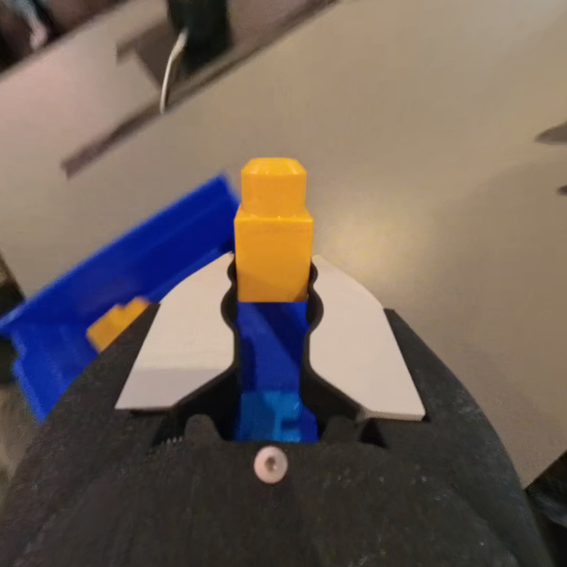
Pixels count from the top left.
Looking at this photo, what's the depth of the spot at pixel 426,305?
[A] 313 mm
[B] 155 mm
Answer: A
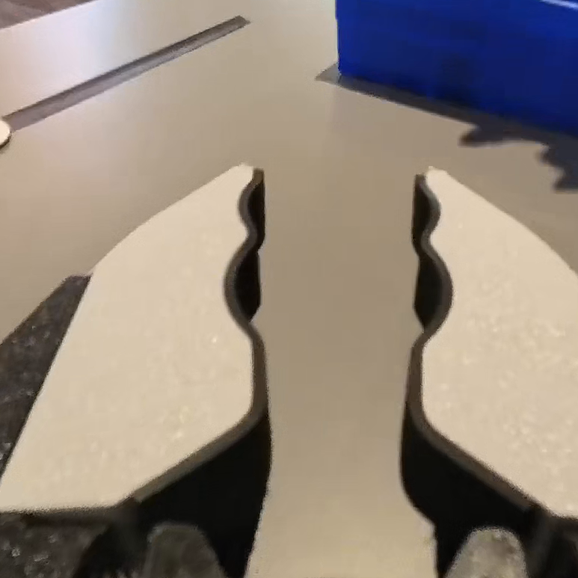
Looking at this photo, what's the depth of the spot at pixel 245,180?
[A] 238 mm
[B] 118 mm
[C] 167 mm
Answer: B
